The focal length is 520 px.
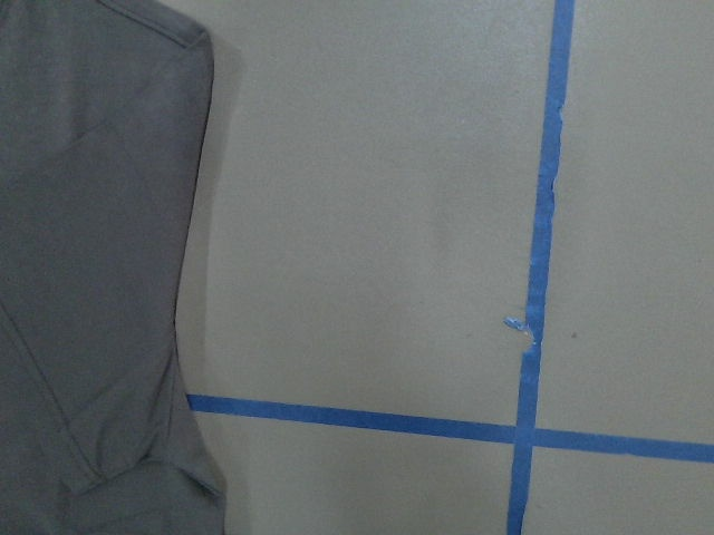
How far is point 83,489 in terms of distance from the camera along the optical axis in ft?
0.986

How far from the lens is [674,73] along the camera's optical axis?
266 mm

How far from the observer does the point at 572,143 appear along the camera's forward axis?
0.273 metres

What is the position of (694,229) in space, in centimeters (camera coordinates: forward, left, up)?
(26.8, -17.5, 1.9)

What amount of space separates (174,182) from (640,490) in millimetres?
307

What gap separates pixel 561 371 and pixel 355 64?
0.201 m

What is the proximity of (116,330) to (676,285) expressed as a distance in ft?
1.012

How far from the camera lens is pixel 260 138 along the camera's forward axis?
0.950 feet

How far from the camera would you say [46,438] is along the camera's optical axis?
301mm

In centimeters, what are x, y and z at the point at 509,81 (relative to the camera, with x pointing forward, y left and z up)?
(27.5, -8.0, 9.8)

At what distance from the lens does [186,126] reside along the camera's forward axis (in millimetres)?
293

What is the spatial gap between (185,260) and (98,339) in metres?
0.069

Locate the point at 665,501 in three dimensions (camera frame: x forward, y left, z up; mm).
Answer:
(274, -164, -126)

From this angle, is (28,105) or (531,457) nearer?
(531,457)

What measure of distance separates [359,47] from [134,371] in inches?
8.77

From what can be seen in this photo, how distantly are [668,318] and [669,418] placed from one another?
0.053m

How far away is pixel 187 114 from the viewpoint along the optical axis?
0.960 feet

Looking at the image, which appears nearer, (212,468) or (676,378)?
(676,378)

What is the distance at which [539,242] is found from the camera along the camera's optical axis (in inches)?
10.86

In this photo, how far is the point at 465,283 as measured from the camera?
28.0cm
